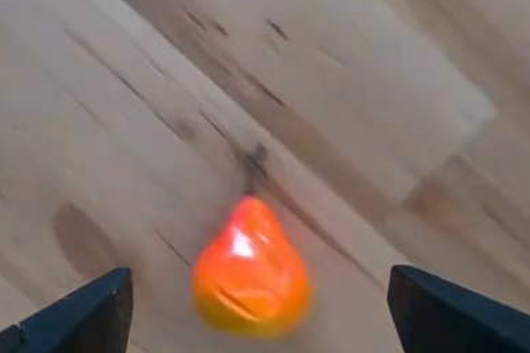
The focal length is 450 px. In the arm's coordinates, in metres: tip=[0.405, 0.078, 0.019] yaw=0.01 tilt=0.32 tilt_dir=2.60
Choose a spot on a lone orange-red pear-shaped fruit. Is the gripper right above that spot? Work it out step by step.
Lone orange-red pear-shaped fruit: at (251, 268)
Spot straight below the gripper: (270, 281)
Offset right in the picture: about -0.005 m
Offset up in the picture: about 0.003 m
Picture right, in the arm's axes = (cos(yaw), sin(yaw)) = (cos(0.01), sin(0.01)) = (1.000, 0.010)
Picture up, in the arm's axes = (-sin(yaw), cos(yaw)) = (-0.010, 1.000)
Move = offset right * picture right + offset up * picture up = -0.005 * (1.000, 0.010) + 0.003 * (-0.010, 1.000) = (-0.005, 0.003) m
Goal = tip + move = (0.405, 0.078) + (-0.005, 0.003) = (0.400, 0.081) m
Length of the move = sqrt((-0.005)^2 + 0.003^2) = 0.006 m
Lined up (within 0.02 m)? 0.006 < 0.02, so yes
